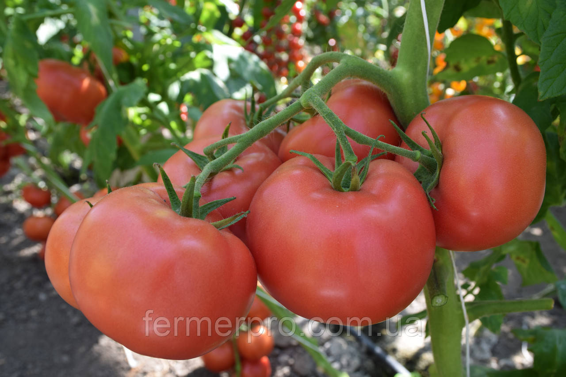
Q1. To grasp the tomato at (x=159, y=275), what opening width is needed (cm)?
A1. 8.2

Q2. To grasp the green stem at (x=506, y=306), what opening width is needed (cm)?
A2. 0.7

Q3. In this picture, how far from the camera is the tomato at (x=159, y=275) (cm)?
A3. 26.3

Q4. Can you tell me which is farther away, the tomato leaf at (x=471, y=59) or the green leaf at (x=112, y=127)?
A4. green leaf

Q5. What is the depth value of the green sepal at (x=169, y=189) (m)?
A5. 0.282

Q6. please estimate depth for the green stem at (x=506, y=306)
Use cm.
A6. 36.3

